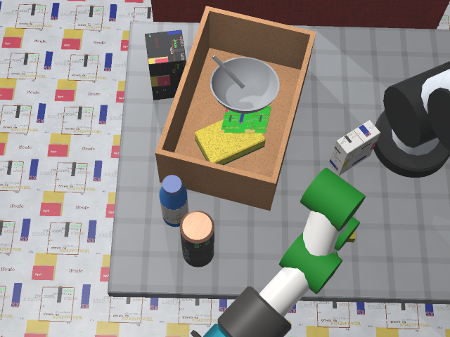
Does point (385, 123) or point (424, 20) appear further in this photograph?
point (424, 20)

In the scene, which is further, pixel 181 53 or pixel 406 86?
pixel 181 53

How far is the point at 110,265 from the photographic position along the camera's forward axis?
1240mm

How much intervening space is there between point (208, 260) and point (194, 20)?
987mm

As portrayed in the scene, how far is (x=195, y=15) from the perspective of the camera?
79.47 inches

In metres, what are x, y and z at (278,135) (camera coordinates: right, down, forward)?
(0.096, -0.059, 1.342)

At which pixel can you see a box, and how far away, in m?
(354, 147), 1.235 m

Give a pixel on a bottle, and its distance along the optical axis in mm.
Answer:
[173, 200], 1172 mm

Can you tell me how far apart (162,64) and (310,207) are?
0.50 m

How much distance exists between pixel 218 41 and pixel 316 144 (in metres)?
0.27

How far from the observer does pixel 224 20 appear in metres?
1.32

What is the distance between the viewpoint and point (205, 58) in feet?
4.61

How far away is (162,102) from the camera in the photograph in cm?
137.0

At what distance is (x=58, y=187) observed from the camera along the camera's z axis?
2.15 meters

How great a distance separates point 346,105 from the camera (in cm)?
137.4

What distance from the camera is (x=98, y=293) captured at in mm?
2026

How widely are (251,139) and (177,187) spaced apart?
21.0 cm

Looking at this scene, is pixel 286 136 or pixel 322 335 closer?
pixel 286 136

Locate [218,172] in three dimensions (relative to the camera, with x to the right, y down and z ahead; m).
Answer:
(-0.011, 0.006, 1.196)
